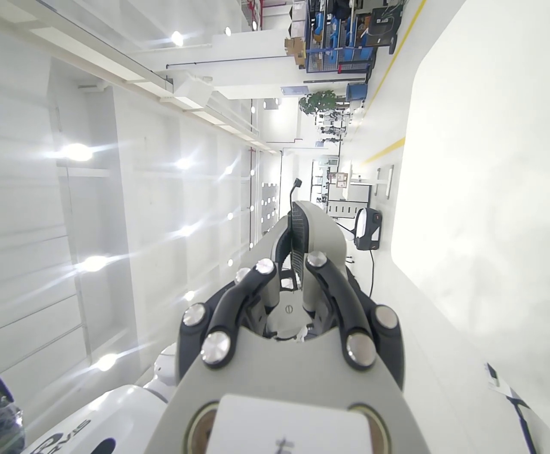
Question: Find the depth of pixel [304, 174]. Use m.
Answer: It's roughly 7.638 meters from the lens.

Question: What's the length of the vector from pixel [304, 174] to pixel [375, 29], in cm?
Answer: ~490.6 centimeters

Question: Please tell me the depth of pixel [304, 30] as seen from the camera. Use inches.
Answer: That's 150.5 inches.

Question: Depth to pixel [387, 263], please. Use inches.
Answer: Somewhere near 103.9 inches.

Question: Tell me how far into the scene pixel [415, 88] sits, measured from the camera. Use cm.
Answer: Approximately 55.9 centimeters.

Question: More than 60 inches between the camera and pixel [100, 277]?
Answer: Yes

